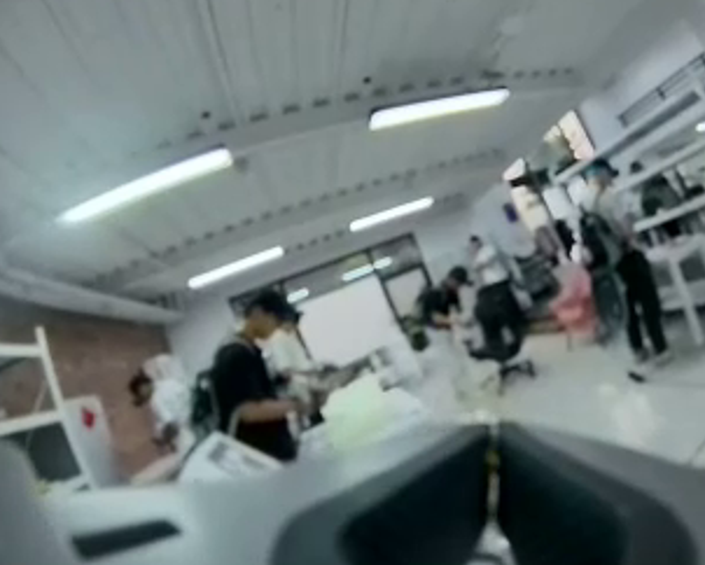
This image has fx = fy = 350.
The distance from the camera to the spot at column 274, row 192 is 403 cm.
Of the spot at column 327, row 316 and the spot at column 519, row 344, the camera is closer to the spot at column 519, row 344.
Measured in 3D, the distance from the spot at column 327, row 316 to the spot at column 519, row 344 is 295 cm.
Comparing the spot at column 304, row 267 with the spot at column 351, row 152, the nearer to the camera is the spot at column 351, row 152.
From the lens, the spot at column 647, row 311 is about 182 cm away.
